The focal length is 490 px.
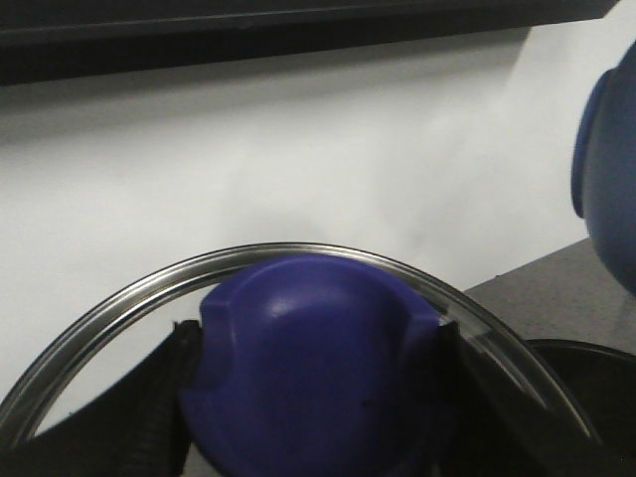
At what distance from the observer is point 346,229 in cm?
43.4

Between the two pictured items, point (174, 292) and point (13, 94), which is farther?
point (13, 94)

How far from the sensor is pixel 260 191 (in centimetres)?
37.3

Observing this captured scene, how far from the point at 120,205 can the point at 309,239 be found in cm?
15.6

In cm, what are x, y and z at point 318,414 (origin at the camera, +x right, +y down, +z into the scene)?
(0.0, 4.1, 10.2)

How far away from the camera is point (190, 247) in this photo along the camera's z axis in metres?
0.359

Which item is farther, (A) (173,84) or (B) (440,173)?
(B) (440,173)

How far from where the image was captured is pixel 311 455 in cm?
9.5

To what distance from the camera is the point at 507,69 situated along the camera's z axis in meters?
0.463

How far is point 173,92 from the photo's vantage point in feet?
1.023

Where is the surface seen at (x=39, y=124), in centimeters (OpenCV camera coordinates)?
(-15.8, -5.3, 28.0)

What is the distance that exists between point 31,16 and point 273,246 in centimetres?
14.0

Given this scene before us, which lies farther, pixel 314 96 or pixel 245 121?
pixel 314 96

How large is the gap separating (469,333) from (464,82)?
1.053 ft

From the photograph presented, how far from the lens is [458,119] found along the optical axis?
0.457 m

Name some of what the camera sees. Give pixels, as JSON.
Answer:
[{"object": "glass lid", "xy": [119, 297]}]

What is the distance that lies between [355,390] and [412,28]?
26.2 centimetres

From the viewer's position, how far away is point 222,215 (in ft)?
1.190
